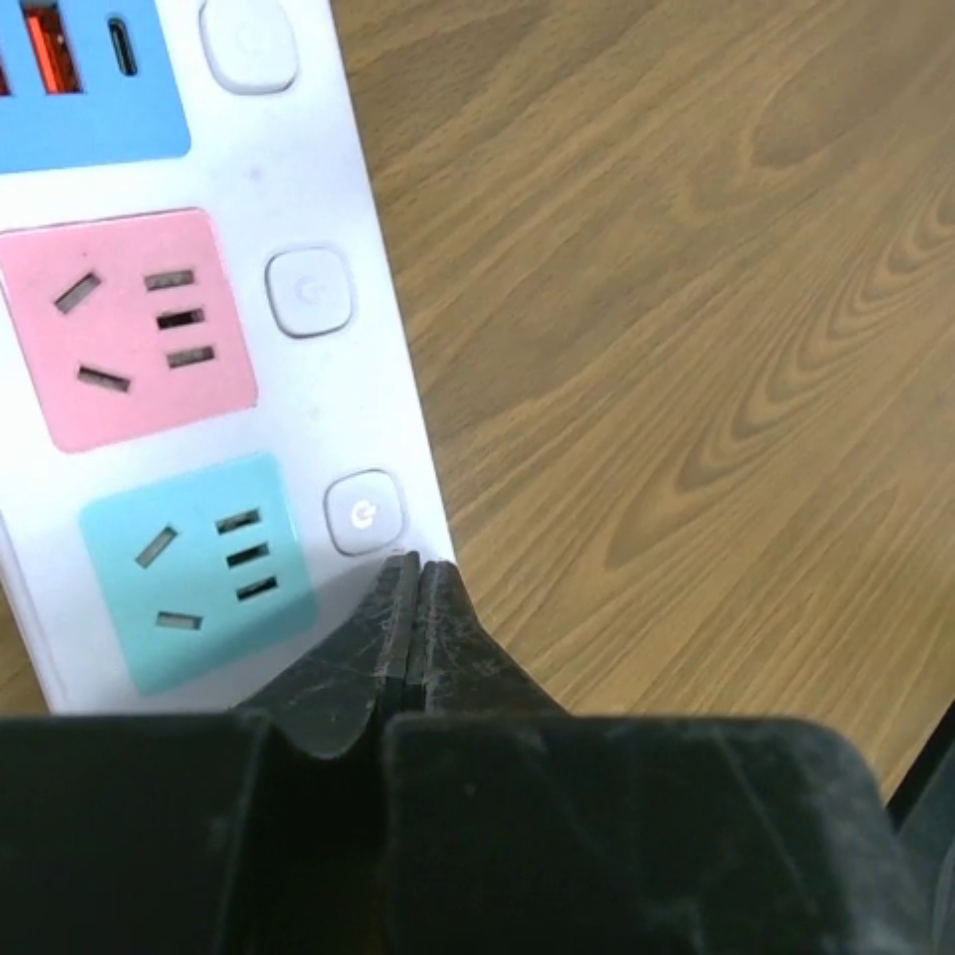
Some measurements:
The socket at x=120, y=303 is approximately 33 millimetres in width.
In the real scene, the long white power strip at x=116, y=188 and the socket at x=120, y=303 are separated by 18 millimetres, point to point.
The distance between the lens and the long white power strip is 120 millimetres.
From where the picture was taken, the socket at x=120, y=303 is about 121 millimetres away.
